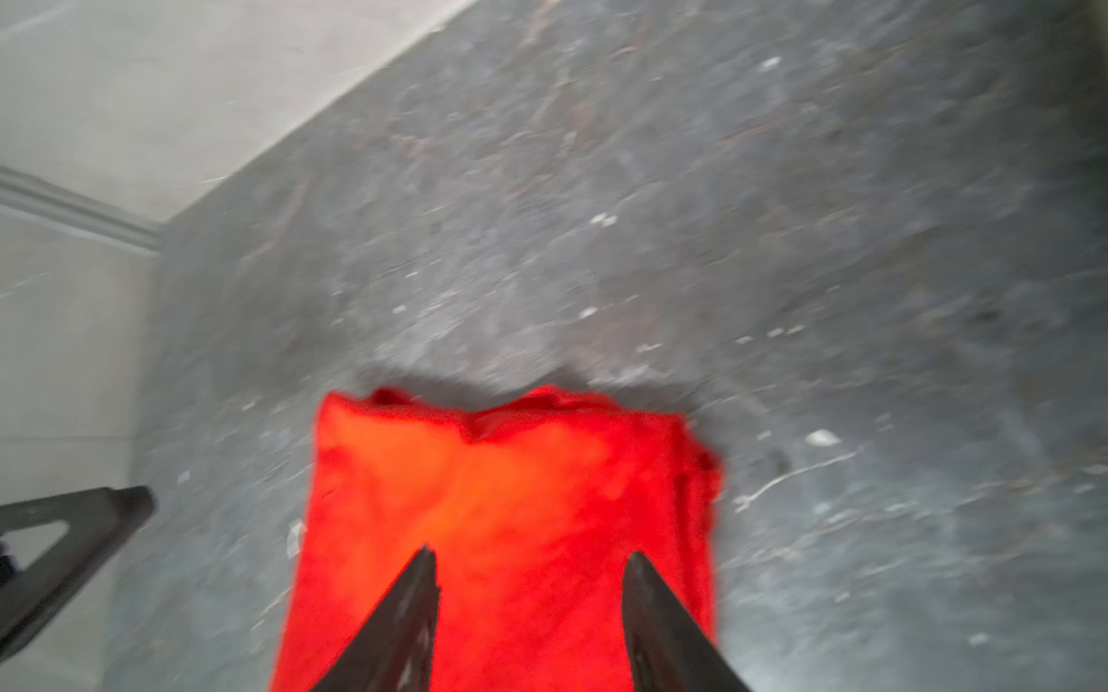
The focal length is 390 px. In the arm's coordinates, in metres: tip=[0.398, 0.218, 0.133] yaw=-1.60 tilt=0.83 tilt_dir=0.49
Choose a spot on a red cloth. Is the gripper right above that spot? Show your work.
Red cloth: pixel (548, 484)
Spot straight below the gripper: (631, 506)
Gap right in the image ≈ -0.040 m
Gap up in the image ≈ 0.008 m
Image right, in the arm's axes = (cos(yaw), sin(yaw)) = (cos(-1.60), sin(-1.60)) = (-0.029, -1.000)
Image up, in the arm's axes = (-sin(yaw), cos(yaw)) = (1.000, -0.029)
Move = gap right × image right + gap up × image up = -0.040 × (-0.029, -1.000) + 0.008 × (1.000, -0.029) = (0.009, 0.040) m
Target = tip + move = (0.398, 0.218) + (0.009, 0.040) = (0.407, 0.258) m
Length of the move = √(0.009² + 0.040²) = 0.041 m
Lined up (within 0.02 m)? 0.041 ≥ 0.02, so no
